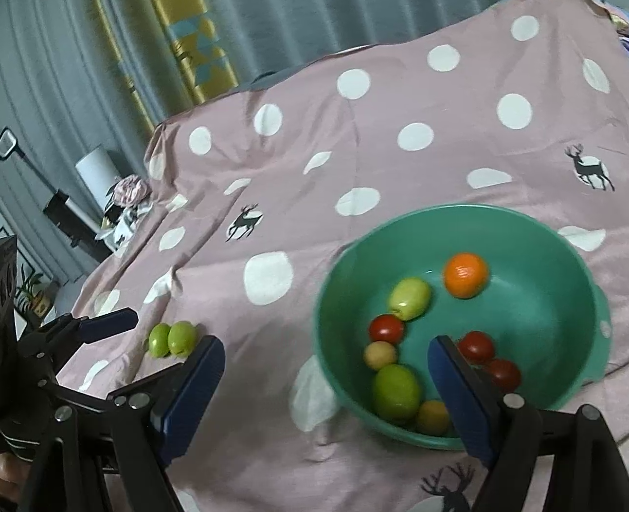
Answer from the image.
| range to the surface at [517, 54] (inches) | 14.5 |
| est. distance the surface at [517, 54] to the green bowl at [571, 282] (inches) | 19.3 |
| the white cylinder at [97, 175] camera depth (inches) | 40.2 |
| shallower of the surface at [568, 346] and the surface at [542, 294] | surface at [568, 346] |
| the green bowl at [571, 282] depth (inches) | 6.3 |
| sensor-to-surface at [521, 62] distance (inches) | 14.4 |
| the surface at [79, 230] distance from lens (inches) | 46.4 |
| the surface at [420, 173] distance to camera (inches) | 17.4 |
